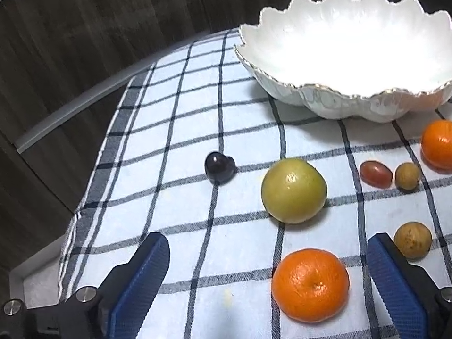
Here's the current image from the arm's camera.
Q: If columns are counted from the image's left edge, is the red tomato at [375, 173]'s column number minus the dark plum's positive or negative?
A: positive
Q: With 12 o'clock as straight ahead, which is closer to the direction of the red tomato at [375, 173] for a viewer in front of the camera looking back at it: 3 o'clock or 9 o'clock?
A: 9 o'clock
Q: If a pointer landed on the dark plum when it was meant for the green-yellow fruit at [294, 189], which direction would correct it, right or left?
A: right
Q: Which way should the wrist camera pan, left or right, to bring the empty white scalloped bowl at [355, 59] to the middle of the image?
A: right
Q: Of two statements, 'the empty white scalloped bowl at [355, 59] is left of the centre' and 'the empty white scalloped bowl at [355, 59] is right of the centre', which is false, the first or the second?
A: the first
